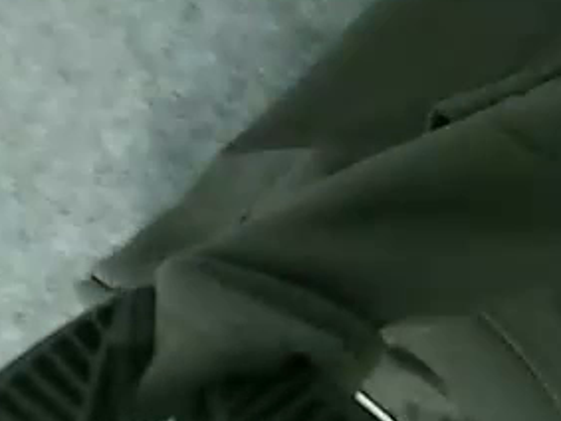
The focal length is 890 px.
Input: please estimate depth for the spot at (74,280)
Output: About 0.254 meters
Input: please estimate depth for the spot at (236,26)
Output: About 0.236 meters
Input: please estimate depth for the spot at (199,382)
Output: About 0.117 meters
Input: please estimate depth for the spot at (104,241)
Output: About 0.251 meters
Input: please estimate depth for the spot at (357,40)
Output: About 0.211 meters
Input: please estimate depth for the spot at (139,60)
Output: About 0.245 meters
